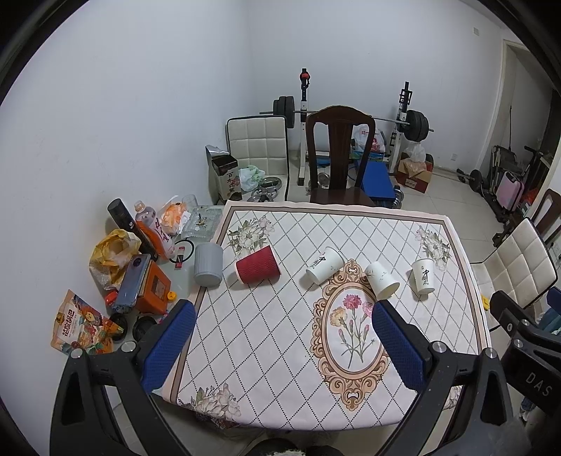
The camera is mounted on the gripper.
Relative to the camera, the surface at (x=352, y=171) sits at a depth of 75.9 inches.
Seen from the camera, the surface at (x=292, y=220) lies at a depth of 28.6 inches.
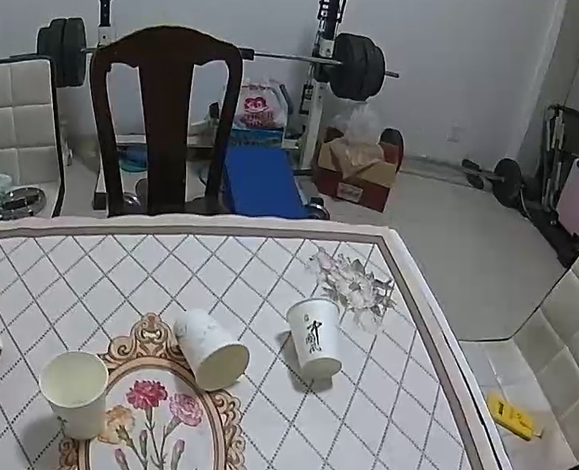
Relative to the camera, the surface at (x=227, y=430) sits at a depth of 20.9 inches.
Seen from the camera, the surface at (x=452, y=343) lies at a depth of 29.0 inches.
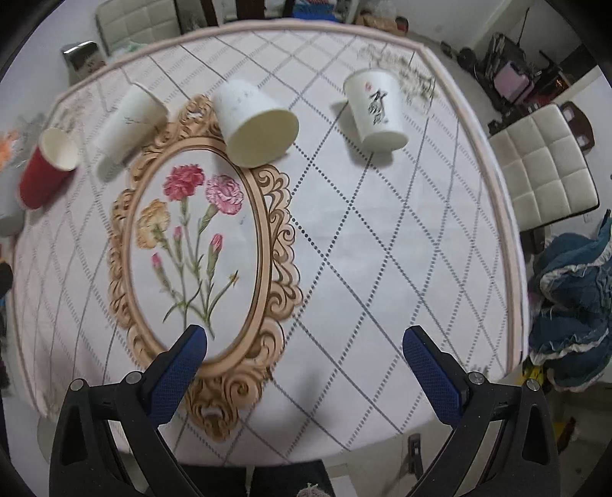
Relative to the camera, the surface at (x=423, y=276) sits at a depth of 9.3 inches.
Seen from the camera, the surface at (x=282, y=288) lies at a depth of 8.5 inches.
